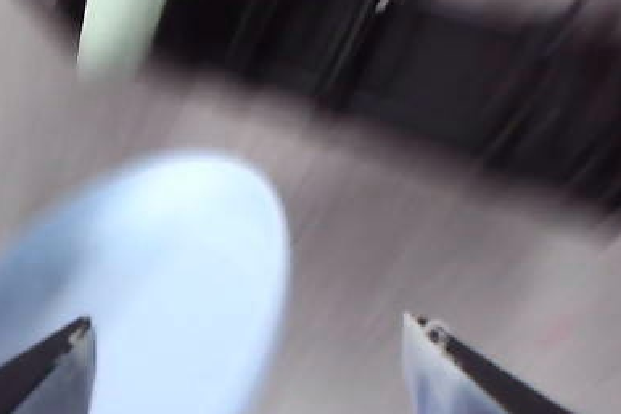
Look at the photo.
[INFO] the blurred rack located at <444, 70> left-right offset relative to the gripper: 4.6 inches right
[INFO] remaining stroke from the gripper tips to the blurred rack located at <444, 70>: 13.7 inches
